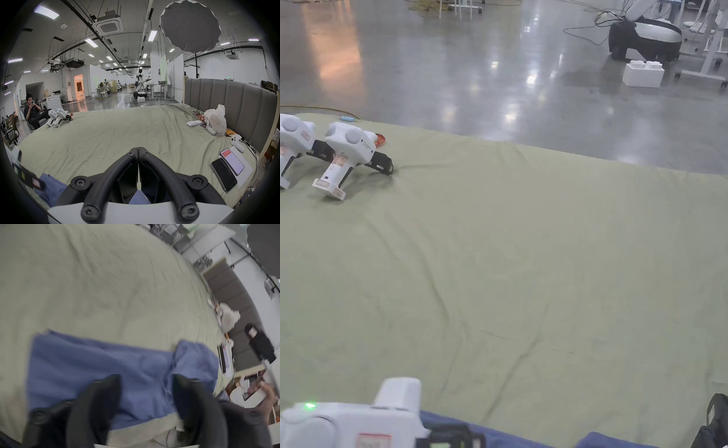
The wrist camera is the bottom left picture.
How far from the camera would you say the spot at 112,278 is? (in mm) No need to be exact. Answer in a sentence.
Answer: The depth of the spot at 112,278 is 232 millimetres.
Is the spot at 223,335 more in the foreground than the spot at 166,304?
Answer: No
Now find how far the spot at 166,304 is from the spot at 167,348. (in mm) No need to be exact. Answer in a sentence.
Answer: distance from the spot at 167,348 to the spot at 166,304 is roughly 149 millimetres
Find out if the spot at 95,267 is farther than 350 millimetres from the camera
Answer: No
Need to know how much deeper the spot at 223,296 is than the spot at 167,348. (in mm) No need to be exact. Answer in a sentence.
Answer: The difference in camera distance, the spot at 223,296 minus the spot at 167,348, is 536 millimetres.
